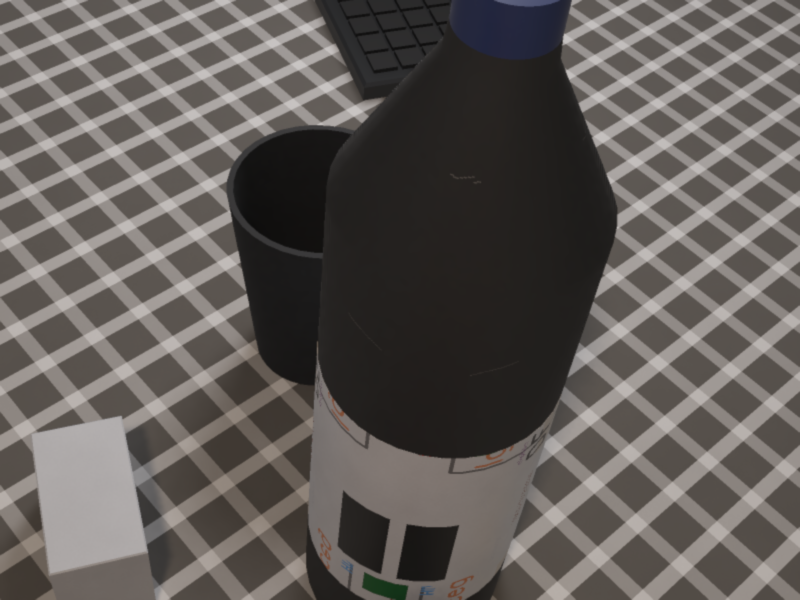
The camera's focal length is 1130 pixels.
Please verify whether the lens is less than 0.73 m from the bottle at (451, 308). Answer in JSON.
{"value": true}
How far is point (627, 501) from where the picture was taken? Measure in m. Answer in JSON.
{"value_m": 0.548}
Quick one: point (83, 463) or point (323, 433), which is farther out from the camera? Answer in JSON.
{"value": "point (83, 463)"}
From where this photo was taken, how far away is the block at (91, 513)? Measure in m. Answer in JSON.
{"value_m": 0.465}
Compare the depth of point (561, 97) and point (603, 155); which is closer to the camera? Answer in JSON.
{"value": "point (561, 97)"}
